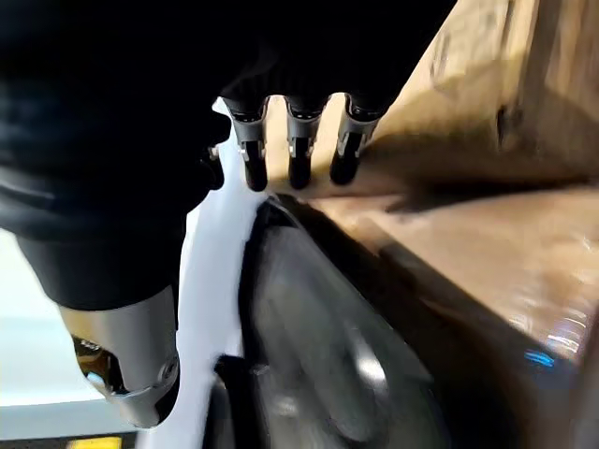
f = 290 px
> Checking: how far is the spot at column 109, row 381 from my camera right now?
Roughly 9.7 centimeters from the viewpoint.
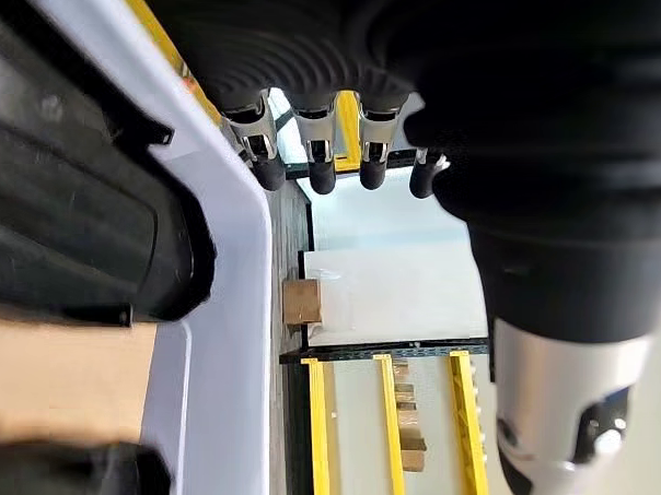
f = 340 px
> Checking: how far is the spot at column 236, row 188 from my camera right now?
Roughly 36.4 centimeters from the viewpoint.
